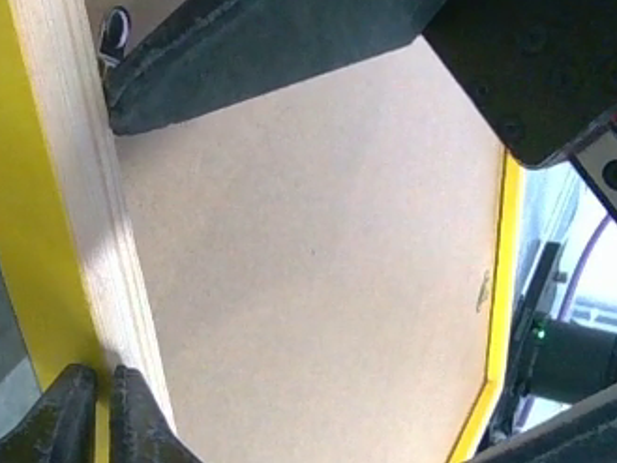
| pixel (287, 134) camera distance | 8.6 inches. |
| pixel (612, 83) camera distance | 6.1 inches. |
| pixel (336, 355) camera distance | 11.5 inches. |
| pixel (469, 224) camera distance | 16.4 inches. |
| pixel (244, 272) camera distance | 8.3 inches. |
